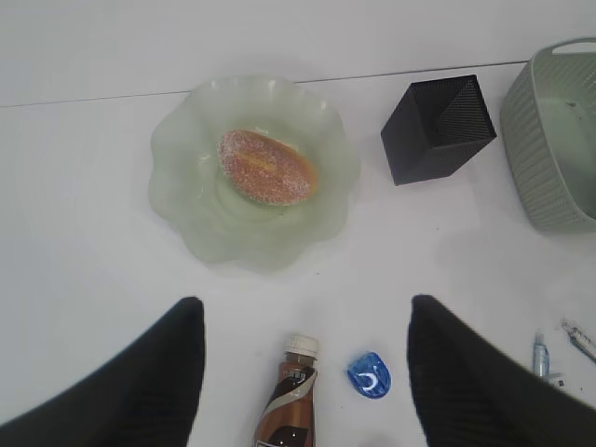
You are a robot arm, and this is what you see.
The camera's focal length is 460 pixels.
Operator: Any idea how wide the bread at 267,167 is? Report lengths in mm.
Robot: 66 millimeters.
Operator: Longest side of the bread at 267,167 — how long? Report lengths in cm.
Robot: 10.9 centimeters.
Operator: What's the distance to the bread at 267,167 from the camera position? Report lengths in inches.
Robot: 18.3 inches.
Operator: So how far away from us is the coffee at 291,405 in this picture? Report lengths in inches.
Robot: 16.3 inches.
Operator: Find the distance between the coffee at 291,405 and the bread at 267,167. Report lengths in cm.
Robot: 22.7 centimeters.
